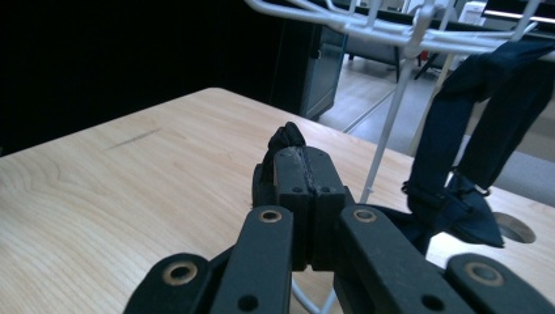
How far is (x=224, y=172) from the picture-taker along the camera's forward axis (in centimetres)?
36.7

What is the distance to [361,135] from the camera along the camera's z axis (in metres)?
1.94

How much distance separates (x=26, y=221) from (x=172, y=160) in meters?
0.16

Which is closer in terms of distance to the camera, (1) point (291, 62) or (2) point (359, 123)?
(1) point (291, 62)

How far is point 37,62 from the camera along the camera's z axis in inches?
32.53

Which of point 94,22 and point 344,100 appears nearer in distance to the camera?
point 94,22

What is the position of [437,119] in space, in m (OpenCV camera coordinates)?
(0.076, -0.018, 0.134)

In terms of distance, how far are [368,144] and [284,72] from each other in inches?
40.06

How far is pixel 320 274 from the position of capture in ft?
0.84

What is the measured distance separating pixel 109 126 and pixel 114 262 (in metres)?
0.26

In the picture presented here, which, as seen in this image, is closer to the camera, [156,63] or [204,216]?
[204,216]

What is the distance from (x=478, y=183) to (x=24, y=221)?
375 mm

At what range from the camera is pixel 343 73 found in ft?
10.33

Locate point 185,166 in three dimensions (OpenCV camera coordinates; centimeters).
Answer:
(-11.8, 1.3, 36.7)

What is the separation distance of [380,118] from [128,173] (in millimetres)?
2129

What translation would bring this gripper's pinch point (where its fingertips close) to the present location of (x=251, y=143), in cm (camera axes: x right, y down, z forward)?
(-4.7, -2.7, 32.2)

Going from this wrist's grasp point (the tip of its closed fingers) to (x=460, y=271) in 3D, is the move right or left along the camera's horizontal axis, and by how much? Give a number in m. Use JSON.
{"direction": "right", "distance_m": 0.027}

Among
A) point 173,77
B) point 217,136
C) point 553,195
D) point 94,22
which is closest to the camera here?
point 217,136

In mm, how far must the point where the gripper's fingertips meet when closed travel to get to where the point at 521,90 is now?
106

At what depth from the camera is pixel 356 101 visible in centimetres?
247.0

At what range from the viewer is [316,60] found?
1551mm

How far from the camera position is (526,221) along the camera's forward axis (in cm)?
34.6

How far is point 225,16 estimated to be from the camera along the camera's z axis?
1.30m

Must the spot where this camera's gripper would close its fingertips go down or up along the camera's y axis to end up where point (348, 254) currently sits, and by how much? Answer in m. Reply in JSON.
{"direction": "down", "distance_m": 0.017}

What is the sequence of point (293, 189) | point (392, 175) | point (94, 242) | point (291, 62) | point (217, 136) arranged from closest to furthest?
point (293, 189), point (94, 242), point (392, 175), point (217, 136), point (291, 62)

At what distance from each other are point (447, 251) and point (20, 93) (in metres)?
1.09

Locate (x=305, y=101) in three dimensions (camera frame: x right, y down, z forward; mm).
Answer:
(165, -317, 1635)
